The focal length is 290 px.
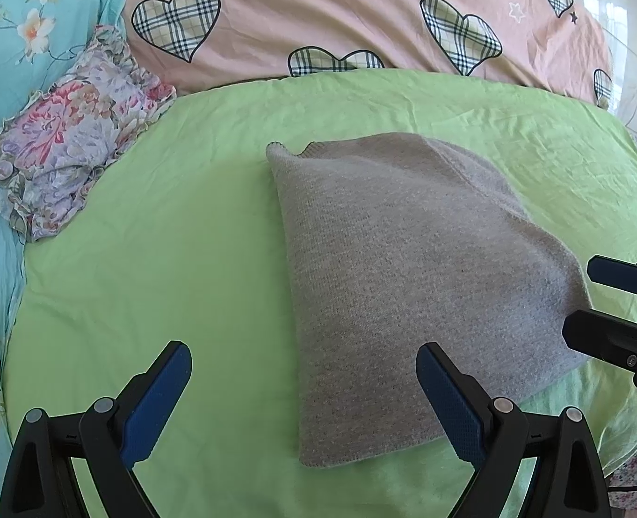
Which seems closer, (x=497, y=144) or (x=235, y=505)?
(x=235, y=505)

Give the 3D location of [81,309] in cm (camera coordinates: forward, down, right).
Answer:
(21.2, 5.0, -23.5)

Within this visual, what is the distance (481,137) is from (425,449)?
46.5 cm

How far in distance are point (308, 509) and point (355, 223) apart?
18.8 centimetres

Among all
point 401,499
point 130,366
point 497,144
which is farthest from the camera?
point 497,144

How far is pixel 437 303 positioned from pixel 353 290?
2.02 inches

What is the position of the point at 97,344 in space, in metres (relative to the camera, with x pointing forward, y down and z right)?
(0.191, 0.074, -0.192)

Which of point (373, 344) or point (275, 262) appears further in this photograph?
point (275, 262)

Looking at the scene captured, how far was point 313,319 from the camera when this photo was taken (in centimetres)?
16.5

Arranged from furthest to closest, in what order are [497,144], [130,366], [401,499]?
[497,144] > [130,366] > [401,499]

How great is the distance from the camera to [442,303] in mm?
161

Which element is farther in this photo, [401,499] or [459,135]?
[459,135]

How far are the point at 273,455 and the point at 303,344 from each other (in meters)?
0.074

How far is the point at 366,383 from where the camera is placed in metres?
0.145

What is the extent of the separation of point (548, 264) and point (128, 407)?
261 mm

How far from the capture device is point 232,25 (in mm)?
413

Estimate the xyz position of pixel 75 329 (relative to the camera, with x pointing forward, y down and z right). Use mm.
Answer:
(197, 67, -231)

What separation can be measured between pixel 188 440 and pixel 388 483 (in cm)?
13.1

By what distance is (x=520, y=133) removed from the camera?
1.313 feet

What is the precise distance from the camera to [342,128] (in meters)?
0.398

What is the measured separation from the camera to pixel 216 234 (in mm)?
271

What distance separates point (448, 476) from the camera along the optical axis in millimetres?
129

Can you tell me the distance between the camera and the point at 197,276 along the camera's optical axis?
238 mm
